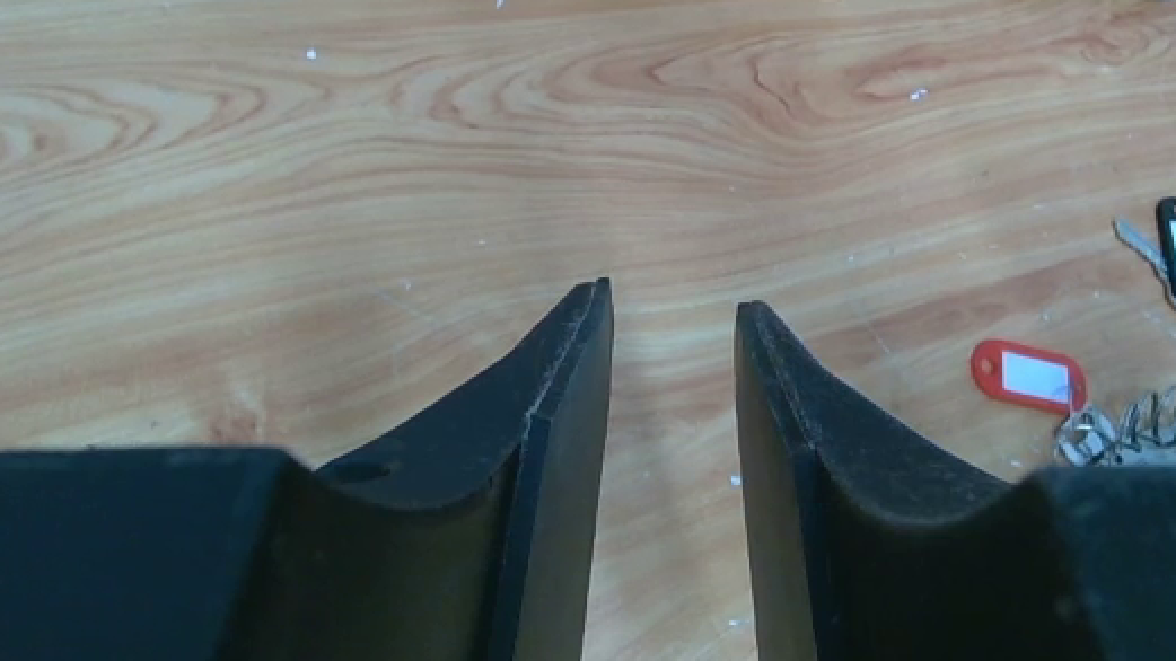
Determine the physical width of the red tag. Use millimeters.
22 millimeters

